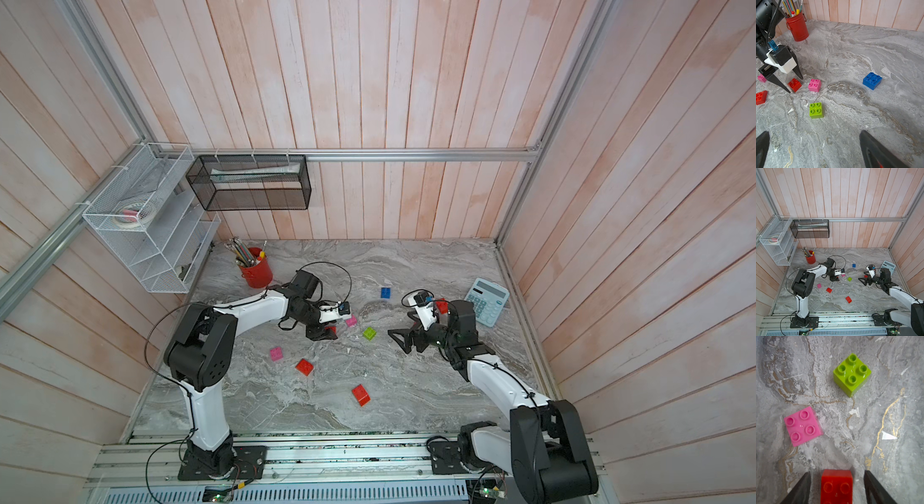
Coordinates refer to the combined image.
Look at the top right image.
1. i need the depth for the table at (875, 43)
40.3 centimetres.
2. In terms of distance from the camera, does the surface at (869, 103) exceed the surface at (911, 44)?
Nope.
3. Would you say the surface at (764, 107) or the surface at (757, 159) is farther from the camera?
The surface at (764, 107).
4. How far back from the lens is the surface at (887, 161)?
7.1 centimetres.
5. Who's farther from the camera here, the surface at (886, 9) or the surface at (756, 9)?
The surface at (886, 9).
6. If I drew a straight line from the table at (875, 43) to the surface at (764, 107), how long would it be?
45.9 centimetres.
